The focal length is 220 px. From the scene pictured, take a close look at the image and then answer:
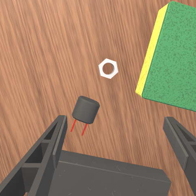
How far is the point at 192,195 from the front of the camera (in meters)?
0.272

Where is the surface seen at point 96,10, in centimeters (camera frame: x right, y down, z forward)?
(-0.1, -9.3, 23.1)

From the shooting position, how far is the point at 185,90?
8.44 inches

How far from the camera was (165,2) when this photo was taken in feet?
0.766

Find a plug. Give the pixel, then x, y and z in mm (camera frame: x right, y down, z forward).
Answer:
[85,111], at (-13, 14, 221)

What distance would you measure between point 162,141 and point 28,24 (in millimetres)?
201

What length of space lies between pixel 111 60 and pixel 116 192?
14.2 centimetres

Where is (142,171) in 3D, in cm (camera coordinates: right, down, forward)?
(5.0, 8.4, 24.4)

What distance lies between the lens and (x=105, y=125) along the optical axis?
0.826 ft

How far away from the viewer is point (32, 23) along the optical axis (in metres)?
0.230

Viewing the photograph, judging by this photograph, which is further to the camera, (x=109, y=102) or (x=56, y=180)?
(x=109, y=102)

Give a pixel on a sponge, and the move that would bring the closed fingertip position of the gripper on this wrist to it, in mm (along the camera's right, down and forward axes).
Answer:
[181,56], offset (70, -56, 73)

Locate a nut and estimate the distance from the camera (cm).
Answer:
[114, 71], 23.2 cm

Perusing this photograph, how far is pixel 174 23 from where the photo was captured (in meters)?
0.204

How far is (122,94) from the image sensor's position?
24.7cm

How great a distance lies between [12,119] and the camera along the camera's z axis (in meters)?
0.245

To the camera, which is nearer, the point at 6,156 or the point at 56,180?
the point at 56,180

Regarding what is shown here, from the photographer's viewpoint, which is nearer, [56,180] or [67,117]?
[56,180]

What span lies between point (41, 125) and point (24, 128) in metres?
0.020

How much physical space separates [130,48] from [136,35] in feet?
0.049
